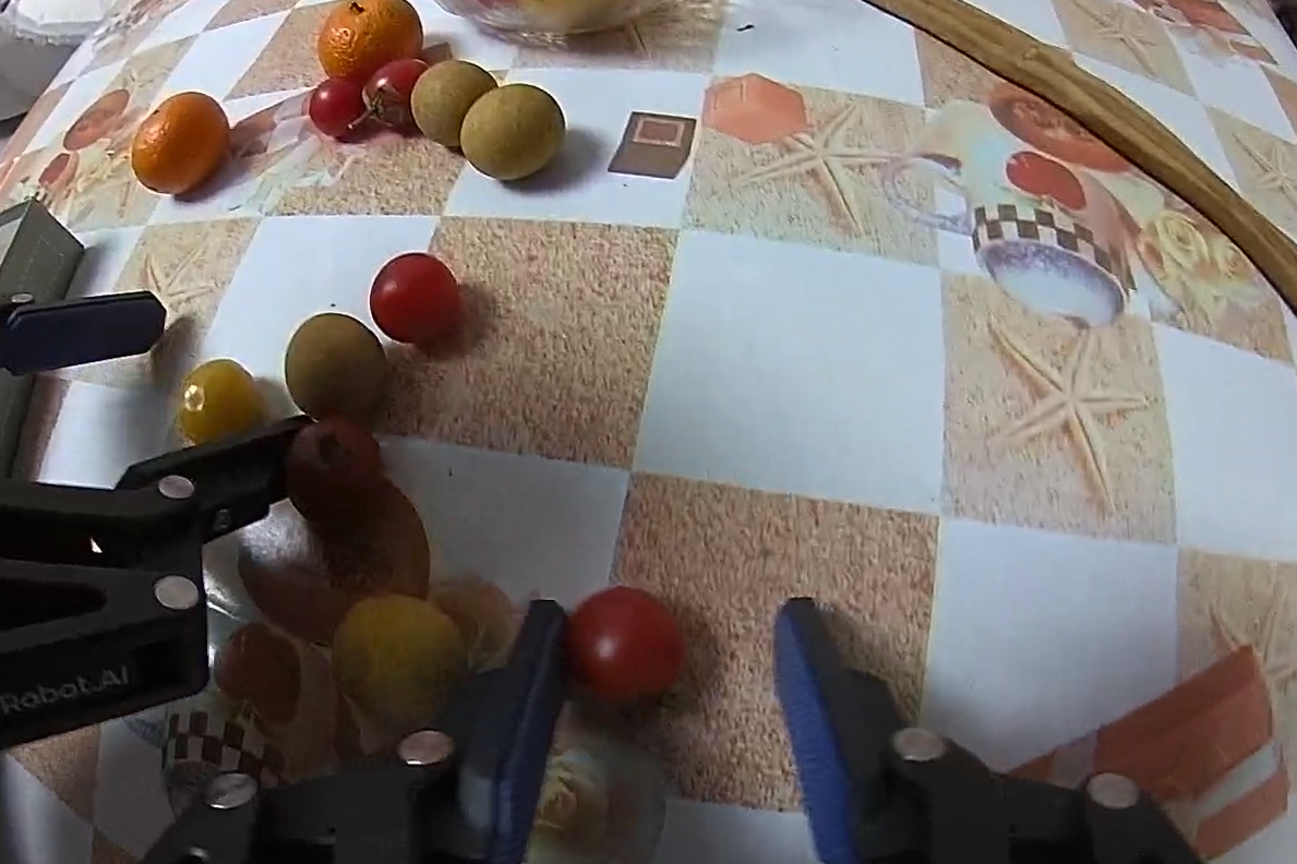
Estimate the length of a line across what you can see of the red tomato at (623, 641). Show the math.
True size ≈ 2.1 cm
Edges: (611, 587), (637, 700)
Apparent size = sqrt((637 - 611)^2 + (700 - 587)^2) = 116 px
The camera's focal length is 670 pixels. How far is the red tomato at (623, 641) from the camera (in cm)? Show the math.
Depth = focal length * true size / apparent size = 670 * 2.1 / 116 = 12.1 cm
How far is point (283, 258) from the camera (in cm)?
16.8
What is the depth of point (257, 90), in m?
0.201
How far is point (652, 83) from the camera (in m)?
0.182
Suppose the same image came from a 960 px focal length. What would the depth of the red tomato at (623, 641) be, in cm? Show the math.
Depth = focal length * true size / apparent size = 960 * 2.1 / 116 = 17.4 cm
